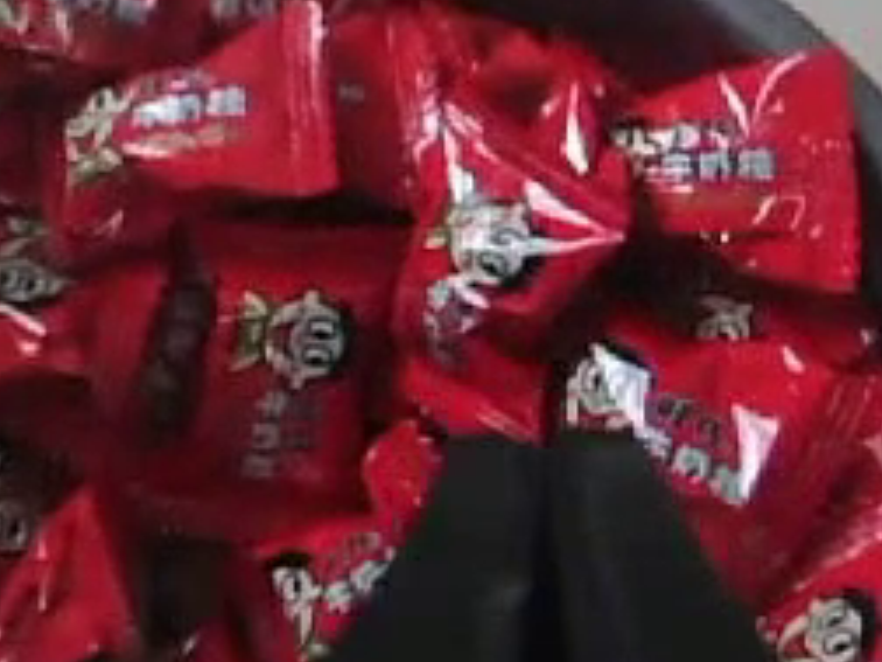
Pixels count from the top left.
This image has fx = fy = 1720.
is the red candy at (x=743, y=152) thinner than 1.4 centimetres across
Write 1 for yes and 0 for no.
0

